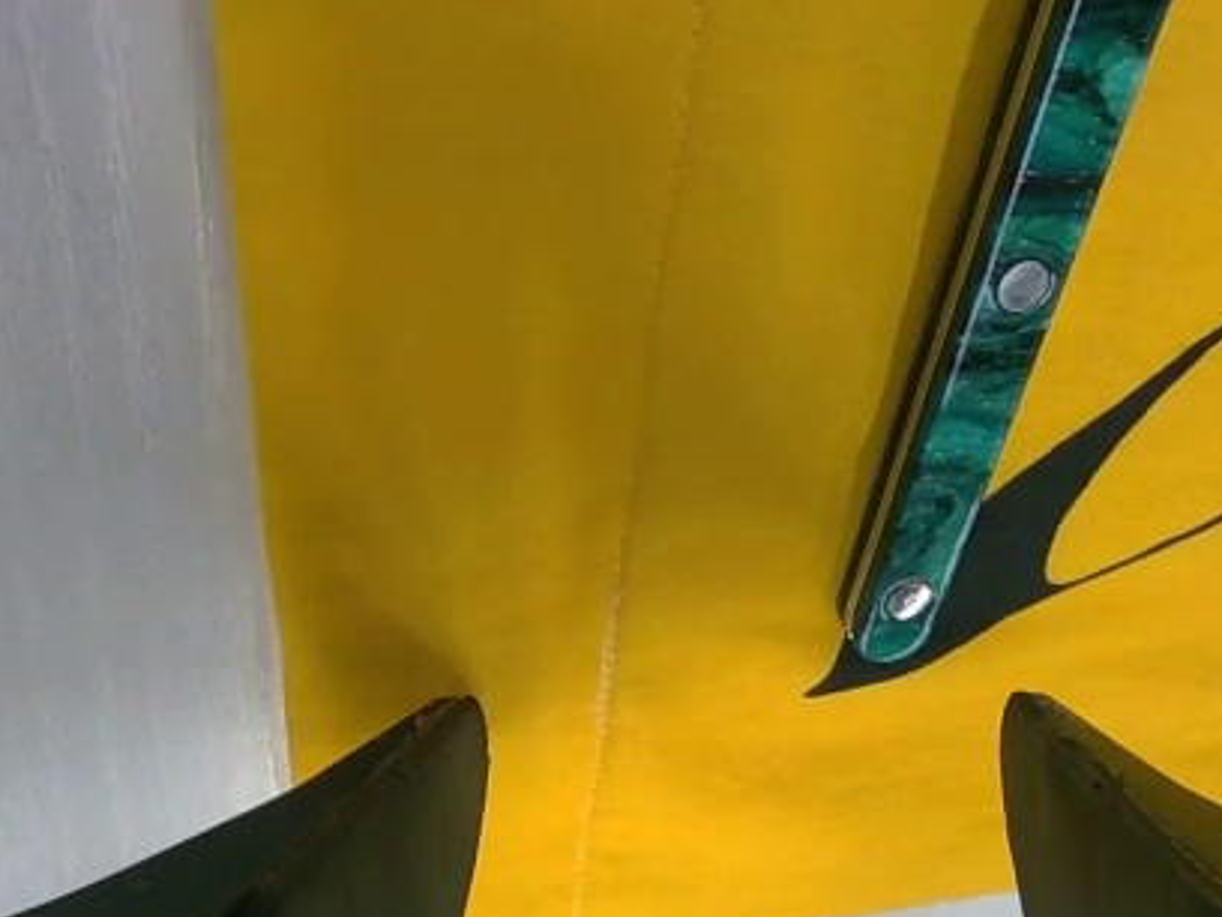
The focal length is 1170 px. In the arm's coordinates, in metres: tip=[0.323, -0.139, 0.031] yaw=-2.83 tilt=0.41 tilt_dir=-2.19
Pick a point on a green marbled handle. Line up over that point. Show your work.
Green marbled handle: pixel (1016, 274)
Going straight down, the gripper lands at: (705, 656)
Gap right in the image: about 0.034 m
Gap up in the image: about 0.054 m
Image right, in the arm's axes = (cos(yaw), sin(yaw)) = (cos(-2.83), sin(-2.83)) = (-0.952, -0.307)
Image up, in the arm's axes = (-sin(yaw), cos(yaw)) = (0.307, -0.952)
Move = gap right * image right + gap up * image up = 0.034 * (-0.952, -0.307) + 0.054 * (0.307, -0.952) = (-0.016, -0.062) m
New position = tip + move = (0.323, -0.139) + (-0.016, -0.062) = (0.307, -0.201) m
Distance to move = sqrt((-0.016)^2 + (-0.062)^2) = 0.064 m
Lined up before the move (within 0.02 m)? 0.064 >= 0.02, so no
